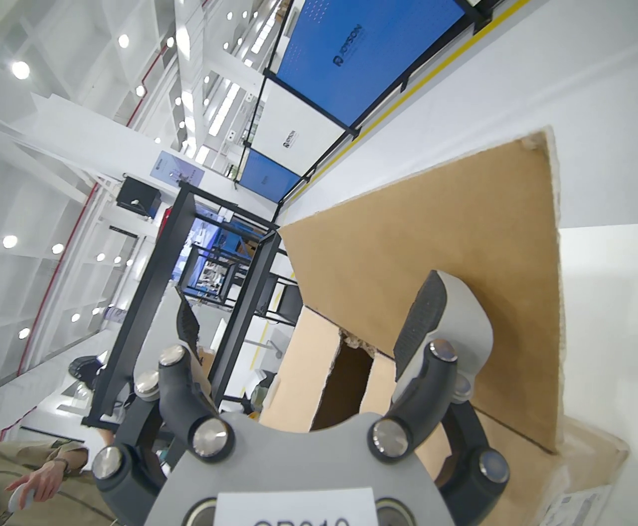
> Which is farther out, point 454,106 or point 141,160?
(A) point 454,106
(B) point 141,160
(B)
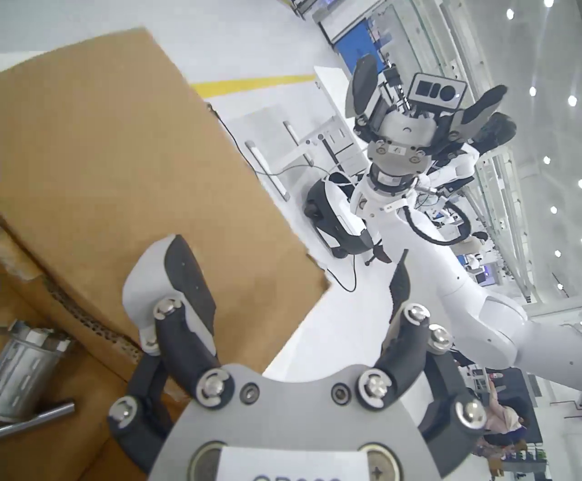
> Which is farther out, point 330,154 or point 183,262?
(A) point 330,154
(B) point 183,262
(A)
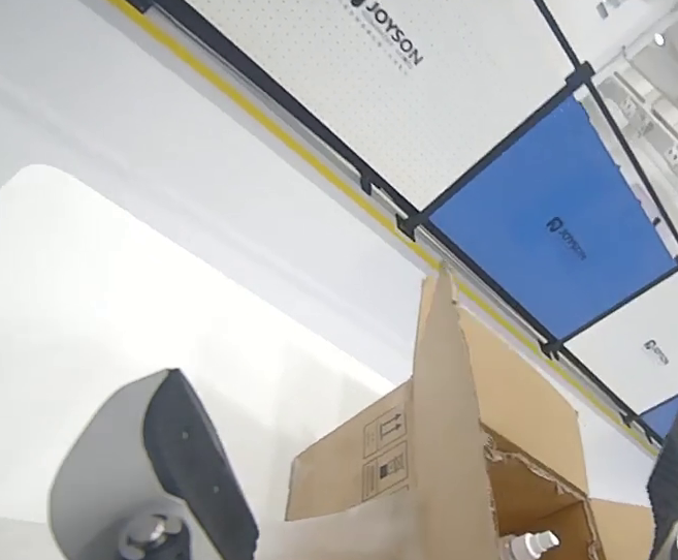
> Which is farther out, point 31,408 or point 462,105?
(A) point 462,105
(B) point 31,408
(A)
